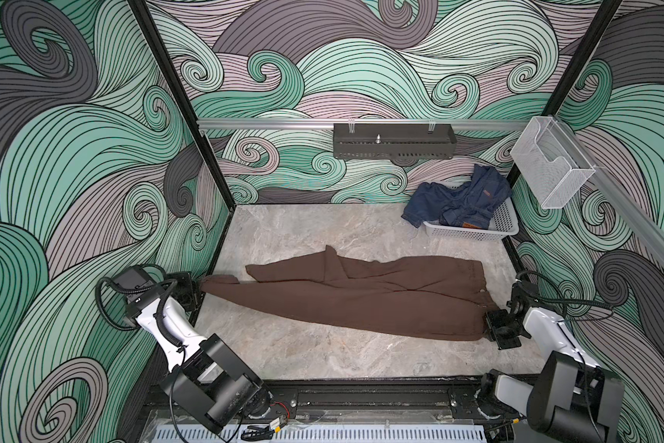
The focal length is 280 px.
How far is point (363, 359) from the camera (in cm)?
82.7
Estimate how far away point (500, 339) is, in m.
0.758
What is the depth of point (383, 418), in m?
0.729
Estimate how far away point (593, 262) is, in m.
0.795
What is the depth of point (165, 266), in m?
0.851
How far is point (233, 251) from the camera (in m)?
1.086
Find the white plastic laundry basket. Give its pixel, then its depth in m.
(505, 222), 1.105 m
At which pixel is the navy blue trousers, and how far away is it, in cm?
(470, 204), 116.1 cm
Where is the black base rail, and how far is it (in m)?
(287, 393), 0.767 m
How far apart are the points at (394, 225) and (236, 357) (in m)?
0.855
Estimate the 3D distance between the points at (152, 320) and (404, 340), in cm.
66.3
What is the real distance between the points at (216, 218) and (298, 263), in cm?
41.4
